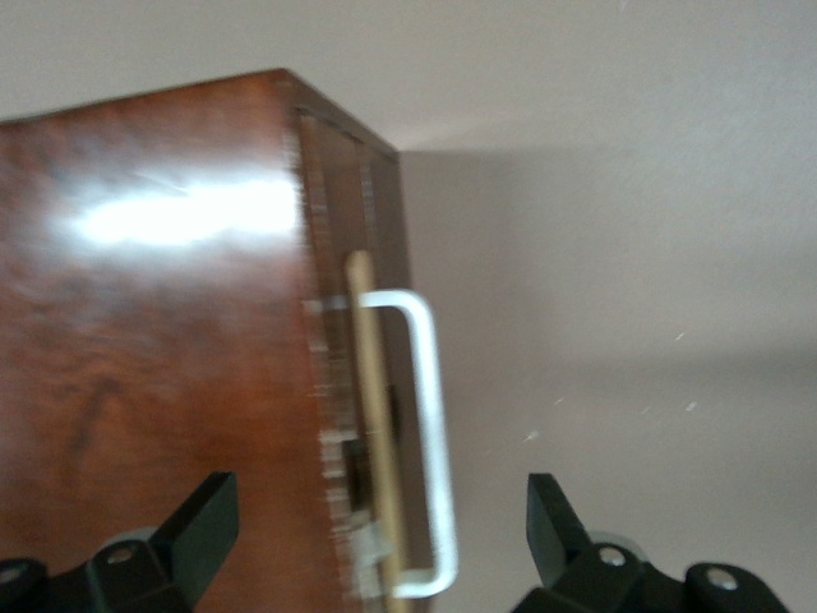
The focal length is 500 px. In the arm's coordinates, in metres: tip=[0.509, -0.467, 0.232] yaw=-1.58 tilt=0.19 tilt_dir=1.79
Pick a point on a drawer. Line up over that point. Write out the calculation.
Drawer: pixel (363, 382)
Going straight down, the gripper lands at: (424, 410)
Error right in the picture ≈ -0.029 m
Error up in the picture ≈ 0.017 m
Picture right, in the arm's axes = (cos(yaw), sin(yaw)) = (cos(-1.58), sin(-1.58)) = (-0.009, -1.000)
Picture up, in the arm's axes = (-sin(yaw), cos(yaw)) = (1.000, -0.009)
Move = error right × picture right + error up × picture up = -0.029 × (-0.009, -1.000) + 0.017 × (1.000, -0.009) = (0.017, 0.029) m
Target = tip + move = (0.509, -0.467) + (0.017, 0.029) = (0.526, -0.438) m
Distance to move = √(0.017² + 0.029²) = 0.034 m
Lined up before moving (within 0.02 m)? 0.034 ≥ 0.02, so no
